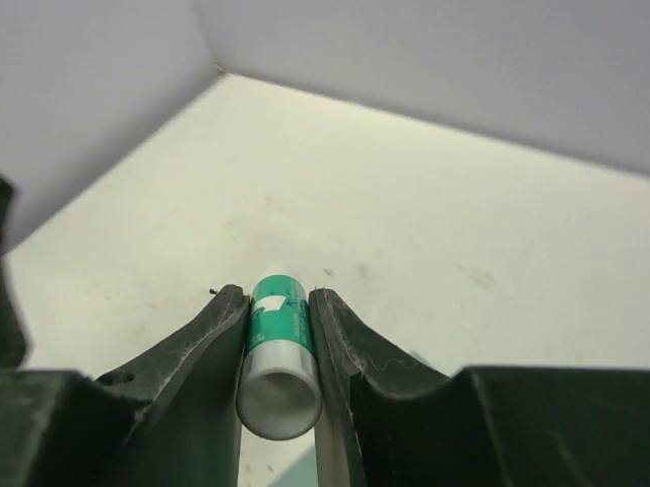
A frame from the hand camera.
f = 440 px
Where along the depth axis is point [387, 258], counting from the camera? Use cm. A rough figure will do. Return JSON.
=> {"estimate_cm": 50}
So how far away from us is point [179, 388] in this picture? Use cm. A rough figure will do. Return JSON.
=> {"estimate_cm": 7}
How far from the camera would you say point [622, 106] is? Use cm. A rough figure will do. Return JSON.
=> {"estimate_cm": 48}
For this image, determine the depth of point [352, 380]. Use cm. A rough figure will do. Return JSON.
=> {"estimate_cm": 7}
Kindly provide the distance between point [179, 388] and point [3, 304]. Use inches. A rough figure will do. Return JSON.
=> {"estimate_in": 6}
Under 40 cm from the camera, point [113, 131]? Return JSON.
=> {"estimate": false}
